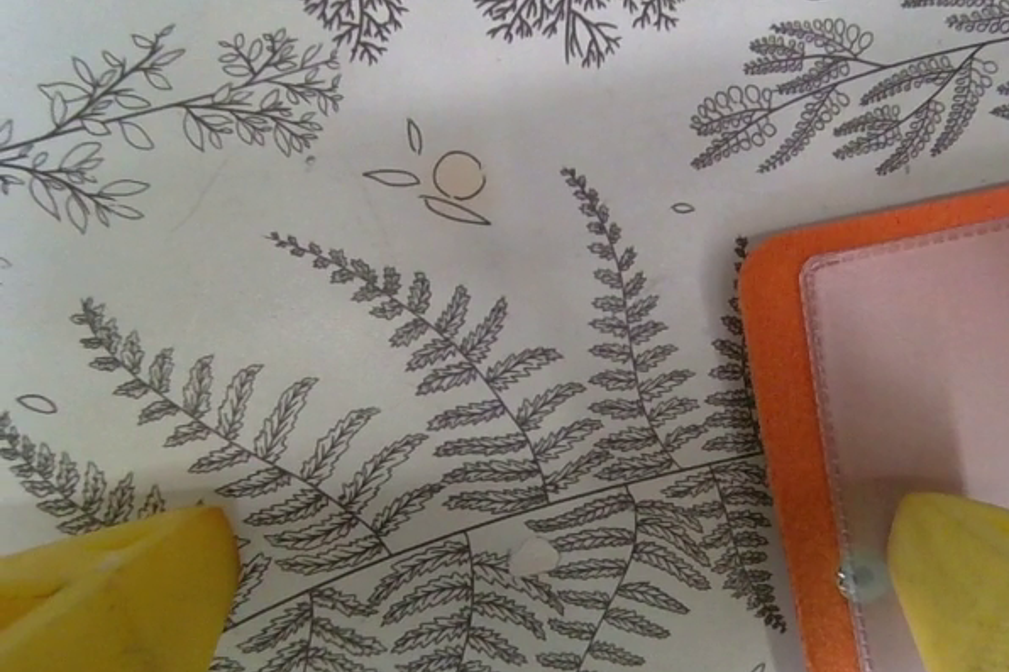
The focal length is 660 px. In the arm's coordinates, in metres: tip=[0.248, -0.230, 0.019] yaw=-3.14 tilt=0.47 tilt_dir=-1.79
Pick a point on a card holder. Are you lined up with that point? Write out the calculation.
Card holder: pixel (915, 395)
Spot straight below the gripper: (555, 519)
Error right in the image ≈ 0.056 m
Error up in the image ≈ 0.017 m
Image right, in the arm's axes = (cos(yaw), sin(yaw)) = (cos(-3.14), sin(-3.14)) = (-1.000, -0.002)
Image up, in the arm's axes = (-sin(yaw), cos(yaw)) = (0.002, -1.000)
Move = error right * image right + error up * image up = 0.056 * (-1.000, -0.002) + 0.017 * (0.002, -1.000) = (-0.056, -0.017) m
Target = tip + move = (0.248, -0.230) + (-0.056, -0.017) = (0.192, -0.247) m
Length of the move = sqrt((-0.056)^2 + (-0.017)^2) = 0.059 m
Lined up (within 0.02 m)? 0.059 >= 0.02, so no
